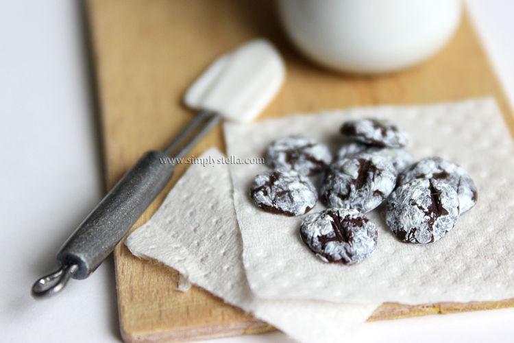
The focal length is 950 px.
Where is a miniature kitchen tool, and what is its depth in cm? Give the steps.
Position in the image: (151, 175)
Edges: (38, 296), (273, 47)
Apparent span = √((273 - 38)² + (296 - 47)²) = 342 px
Real span ≈ 3.5 cm
Distance from the camera = focal length · real span / apparent span = 950 · 3.5 / 342 = 9.7 cm
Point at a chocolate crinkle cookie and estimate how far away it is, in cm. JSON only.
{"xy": [446, 175], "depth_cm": 8.8}
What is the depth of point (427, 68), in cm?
10.7
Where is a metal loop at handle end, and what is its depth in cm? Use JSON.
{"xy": [53, 281], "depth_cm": 8.3}
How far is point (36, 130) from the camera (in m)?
0.103
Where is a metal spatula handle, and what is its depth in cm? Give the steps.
Position in the image: (120, 210)
Edges: (40, 295), (210, 112)
Apparent span = √((210 - 40)² + (295 - 112)²) = 250 px
Real span ≈ 2.2 cm
Distance from the camera = focal length · real span / apparent span = 950 · 2.2 / 250 = 8.4 cm
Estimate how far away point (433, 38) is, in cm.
10.1
